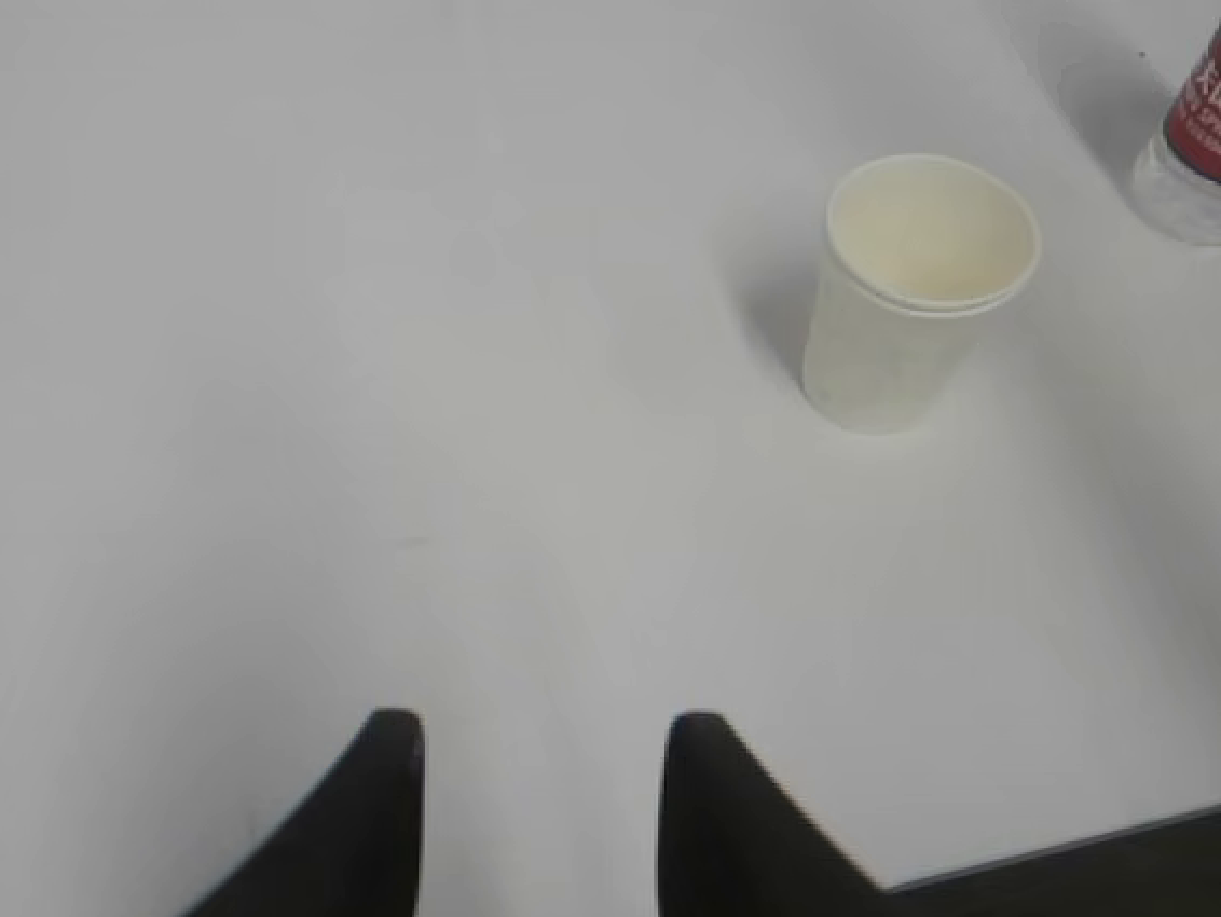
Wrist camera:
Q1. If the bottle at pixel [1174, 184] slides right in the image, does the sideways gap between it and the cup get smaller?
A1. no

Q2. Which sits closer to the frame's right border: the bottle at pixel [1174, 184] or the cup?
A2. the bottle

